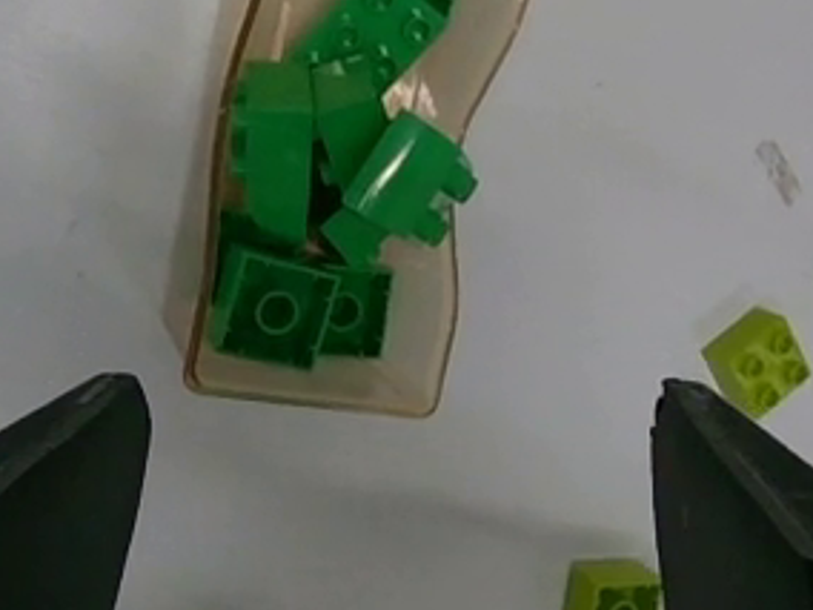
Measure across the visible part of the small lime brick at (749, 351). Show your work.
Actual size: about 3.6 cm
Edges: (729, 327), (786, 395)
Size in pixels = sqrt((786 - 729)^2 + (395 - 327)^2) = 89 px
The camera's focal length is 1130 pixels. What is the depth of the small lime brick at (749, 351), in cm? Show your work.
Distance = focal length * actual size / size in pixels = 1130 * 3.6 / 89 = 45.7 cm
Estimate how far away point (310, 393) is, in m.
0.382
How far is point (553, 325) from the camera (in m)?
0.435
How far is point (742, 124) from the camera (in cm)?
45.0
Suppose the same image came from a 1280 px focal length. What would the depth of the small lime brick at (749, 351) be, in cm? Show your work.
Distance = focal length * actual size / size in pixels = 1280 * 3.6 / 89 = 51.8 cm
